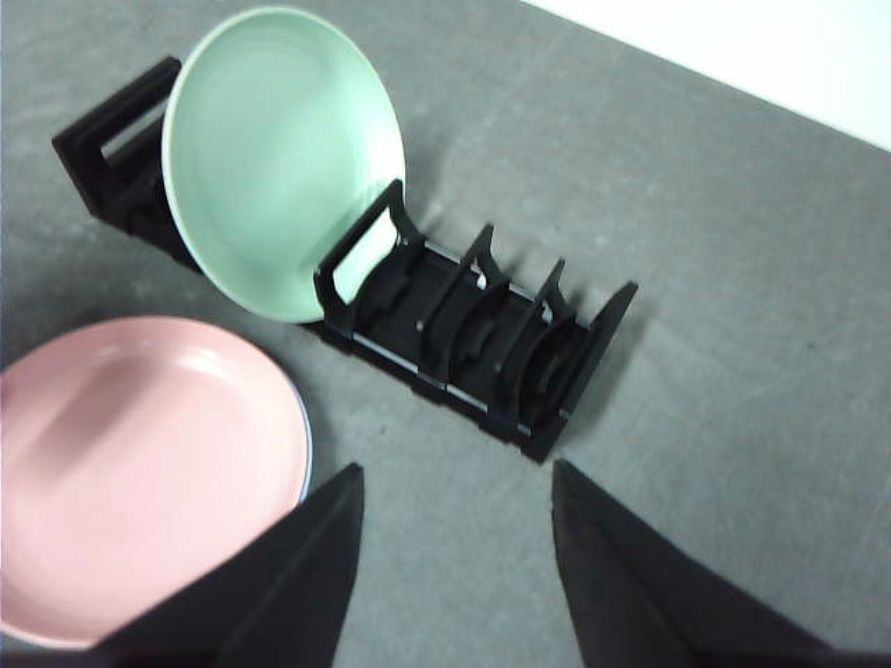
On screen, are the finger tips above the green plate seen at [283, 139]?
No.
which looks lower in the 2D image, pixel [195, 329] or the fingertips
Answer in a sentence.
In the 2D image, the fingertips appear lower than pixel [195, 329].
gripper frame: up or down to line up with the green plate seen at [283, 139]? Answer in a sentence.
To aim directly at the green plate seen at [283, 139], the end effector must shift, in its own frame, up.
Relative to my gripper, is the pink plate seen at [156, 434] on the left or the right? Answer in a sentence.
To line up with the pink plate seen at [156, 434], the gripper must shift left.
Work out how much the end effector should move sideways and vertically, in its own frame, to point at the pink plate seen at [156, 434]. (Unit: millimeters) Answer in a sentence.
To center the pink plate seen at [156, 434] on the tool axis, the gripper moves 196 mm left and 140 mm down.
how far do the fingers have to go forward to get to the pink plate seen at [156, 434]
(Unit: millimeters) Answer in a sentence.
Moving straight along its axis, the tool tip reaches the level of the pink plate seen at [156, 434] after 256 mm.
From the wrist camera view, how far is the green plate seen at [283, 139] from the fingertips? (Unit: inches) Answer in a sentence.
The separation between the fingertips and the green plate seen at [283, 139] measures 14.5 in.
